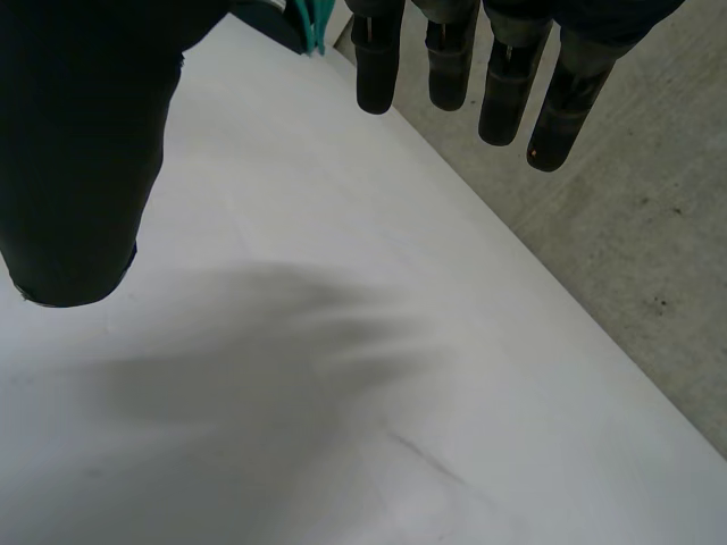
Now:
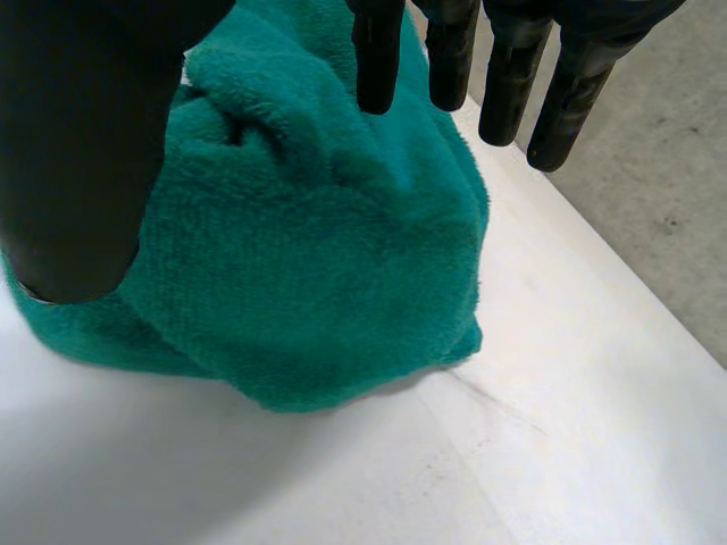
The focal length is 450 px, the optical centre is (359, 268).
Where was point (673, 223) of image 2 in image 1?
[663, 303]
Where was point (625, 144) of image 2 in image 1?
[610, 222]
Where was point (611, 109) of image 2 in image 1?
[595, 188]
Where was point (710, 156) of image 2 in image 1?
[695, 236]
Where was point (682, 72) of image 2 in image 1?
[660, 155]
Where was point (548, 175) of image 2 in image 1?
[534, 251]
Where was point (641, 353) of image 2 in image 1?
[637, 439]
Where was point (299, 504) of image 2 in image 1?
out of view
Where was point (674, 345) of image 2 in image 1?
[673, 434]
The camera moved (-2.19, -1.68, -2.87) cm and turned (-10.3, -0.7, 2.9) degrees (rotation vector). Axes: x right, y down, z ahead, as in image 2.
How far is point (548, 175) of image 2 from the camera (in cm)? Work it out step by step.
In image 1: (534, 251)
Lens distortion: small
Without the rotation = (534, 251) rotated by (10.3, 0.7, -2.9) degrees = (542, 159)
Parallax in y = 159 − 175 = -16 px
Pixels from centre = 159 − 268 = -109 px
Depth = (focal length × move down − pixels from centre × move ahead) / parallax = (450 × (-1.68) − (-109) × (-2.87)) / (-16) = (-756 − 312.83) / (-16) = -1068.83 / (-16) = 66.8 cm
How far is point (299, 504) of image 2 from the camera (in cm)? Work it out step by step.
In image 1: out of view, so can't triangulate
Depth by eye ≈ 14.7 cm
